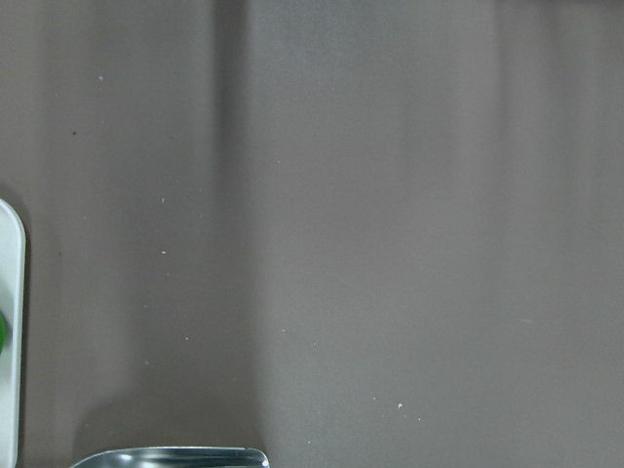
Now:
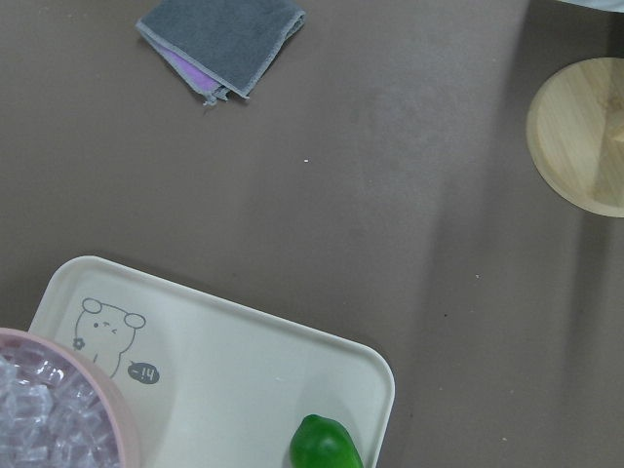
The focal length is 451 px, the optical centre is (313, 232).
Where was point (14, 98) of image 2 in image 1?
out of view
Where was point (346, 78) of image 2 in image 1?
out of view
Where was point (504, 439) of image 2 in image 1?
[164, 252]
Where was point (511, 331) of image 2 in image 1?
[151, 133]
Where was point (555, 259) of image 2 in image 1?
[187, 34]
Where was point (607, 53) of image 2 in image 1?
out of view
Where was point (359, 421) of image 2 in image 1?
[2, 275]
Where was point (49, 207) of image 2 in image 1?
out of view
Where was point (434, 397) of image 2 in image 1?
[80, 228]
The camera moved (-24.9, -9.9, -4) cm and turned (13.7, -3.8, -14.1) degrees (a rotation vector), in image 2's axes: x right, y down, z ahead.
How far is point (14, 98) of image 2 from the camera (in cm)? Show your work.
Match in image 1: out of view, so can't triangulate
Depth ≈ 44.4 cm
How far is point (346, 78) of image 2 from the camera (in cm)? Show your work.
Match in image 1: out of view, so can't triangulate
Depth ≈ 43.3 cm
